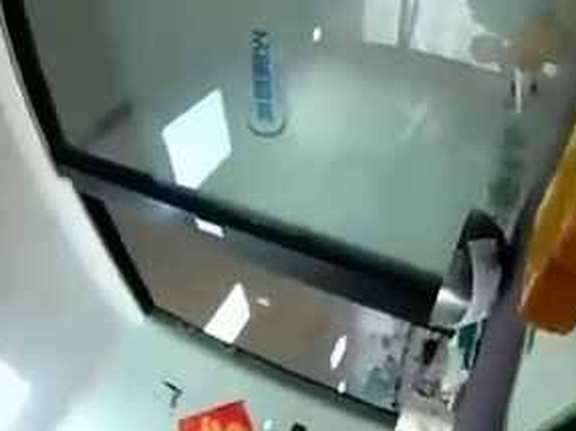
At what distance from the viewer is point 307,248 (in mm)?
1058

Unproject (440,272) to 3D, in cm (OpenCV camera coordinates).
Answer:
(34.9, 13.1, 93.1)

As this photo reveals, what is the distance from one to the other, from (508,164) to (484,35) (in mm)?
239

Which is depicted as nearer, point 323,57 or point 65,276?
point 323,57

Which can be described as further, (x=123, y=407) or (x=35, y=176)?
(x=123, y=407)

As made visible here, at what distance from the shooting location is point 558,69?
1.711ft

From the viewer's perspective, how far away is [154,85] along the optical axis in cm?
99.6

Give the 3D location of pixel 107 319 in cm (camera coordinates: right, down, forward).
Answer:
(-93.4, 49.7, 199.0)

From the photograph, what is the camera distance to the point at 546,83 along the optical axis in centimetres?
54.7

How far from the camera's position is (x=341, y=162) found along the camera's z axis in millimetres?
867

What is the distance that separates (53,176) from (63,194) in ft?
0.309

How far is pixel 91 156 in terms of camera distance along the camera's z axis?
1.382m

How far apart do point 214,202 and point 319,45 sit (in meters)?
0.592

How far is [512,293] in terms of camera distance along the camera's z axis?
0.479m

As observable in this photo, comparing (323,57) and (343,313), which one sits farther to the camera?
(343,313)

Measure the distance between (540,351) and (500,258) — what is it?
347 millimetres

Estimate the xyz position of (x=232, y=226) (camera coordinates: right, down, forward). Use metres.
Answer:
(-0.149, 0.028, 1.138)

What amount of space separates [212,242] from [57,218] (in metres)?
0.837

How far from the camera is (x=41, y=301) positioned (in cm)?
165.5

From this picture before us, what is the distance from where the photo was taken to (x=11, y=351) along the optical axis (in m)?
1.571

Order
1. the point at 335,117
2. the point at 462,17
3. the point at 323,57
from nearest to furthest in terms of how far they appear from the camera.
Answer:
the point at 462,17, the point at 323,57, the point at 335,117

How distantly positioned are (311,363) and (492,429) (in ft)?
4.757

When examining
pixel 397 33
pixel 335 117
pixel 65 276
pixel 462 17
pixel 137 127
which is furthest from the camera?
pixel 65 276
